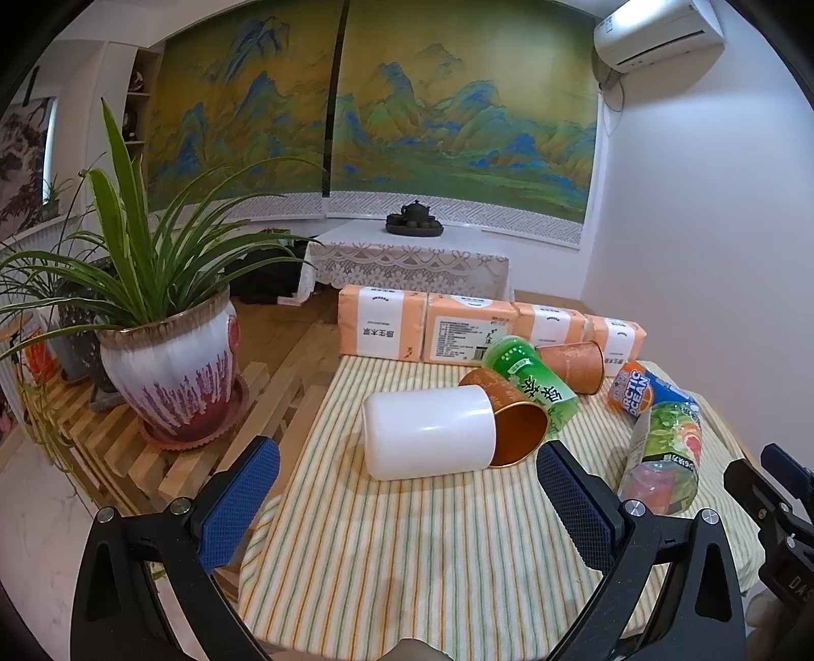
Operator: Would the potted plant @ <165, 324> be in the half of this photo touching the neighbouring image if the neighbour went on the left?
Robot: yes
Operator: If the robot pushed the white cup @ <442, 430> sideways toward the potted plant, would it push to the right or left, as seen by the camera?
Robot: left
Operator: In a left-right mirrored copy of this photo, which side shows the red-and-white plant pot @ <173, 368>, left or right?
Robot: right
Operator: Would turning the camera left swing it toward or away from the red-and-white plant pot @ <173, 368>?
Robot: toward
